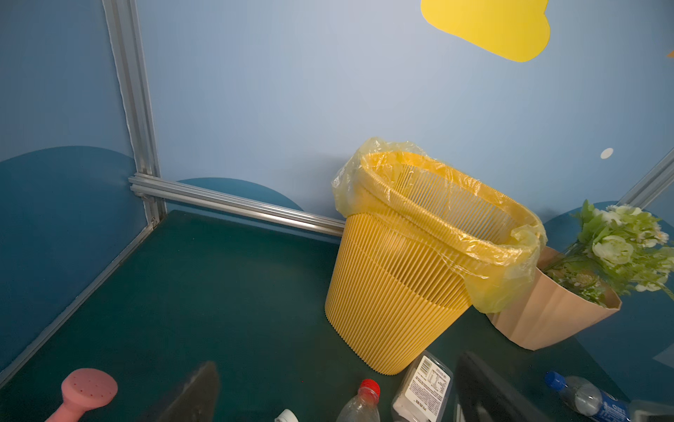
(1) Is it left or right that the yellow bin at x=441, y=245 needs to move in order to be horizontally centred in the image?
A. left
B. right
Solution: A
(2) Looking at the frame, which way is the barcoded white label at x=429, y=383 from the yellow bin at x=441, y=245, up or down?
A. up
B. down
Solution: B
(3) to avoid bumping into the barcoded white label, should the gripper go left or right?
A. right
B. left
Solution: B
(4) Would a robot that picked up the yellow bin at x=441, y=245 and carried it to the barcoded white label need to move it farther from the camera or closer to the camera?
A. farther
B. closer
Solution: A
